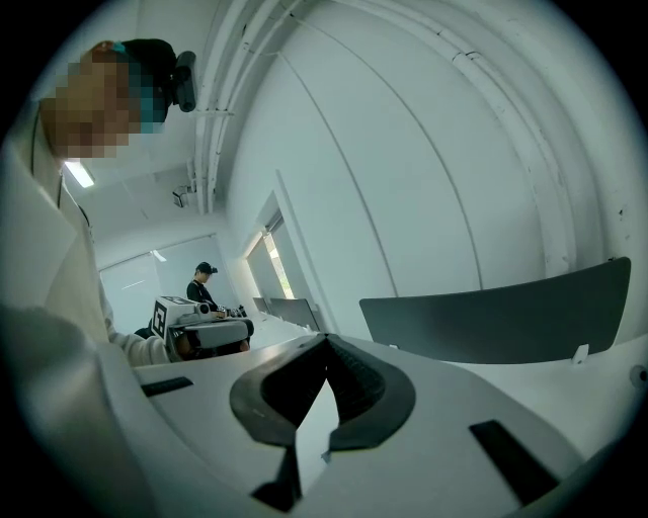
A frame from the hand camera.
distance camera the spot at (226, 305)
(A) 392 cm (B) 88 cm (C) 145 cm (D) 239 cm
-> D
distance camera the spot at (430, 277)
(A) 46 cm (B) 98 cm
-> A
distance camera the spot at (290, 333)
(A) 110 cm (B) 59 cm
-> A
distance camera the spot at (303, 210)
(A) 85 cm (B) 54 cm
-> A
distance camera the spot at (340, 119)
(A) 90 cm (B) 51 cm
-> B
